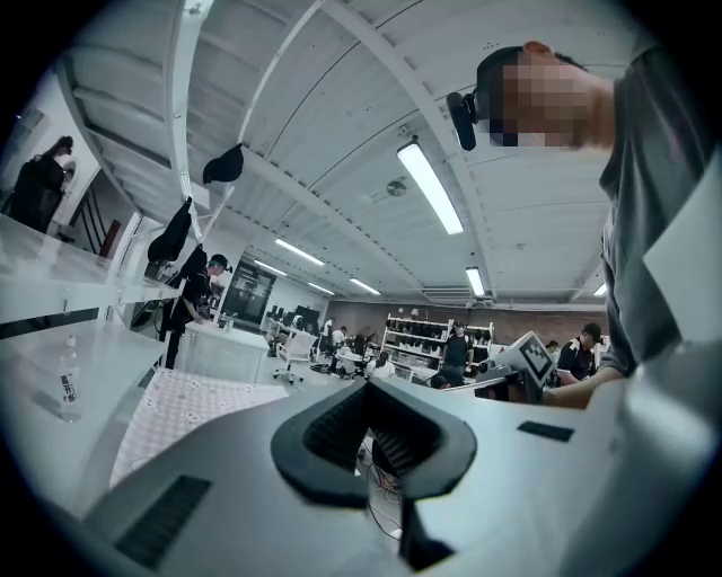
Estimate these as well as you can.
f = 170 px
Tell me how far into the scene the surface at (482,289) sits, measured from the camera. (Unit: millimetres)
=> 2762 millimetres
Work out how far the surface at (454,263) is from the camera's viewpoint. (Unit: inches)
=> 109.6 inches
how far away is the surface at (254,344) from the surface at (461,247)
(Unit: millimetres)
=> 2975 millimetres
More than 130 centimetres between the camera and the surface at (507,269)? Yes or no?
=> yes
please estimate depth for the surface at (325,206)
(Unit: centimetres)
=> 223.9 centimetres
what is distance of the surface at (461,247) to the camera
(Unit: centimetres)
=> 236.0 centimetres
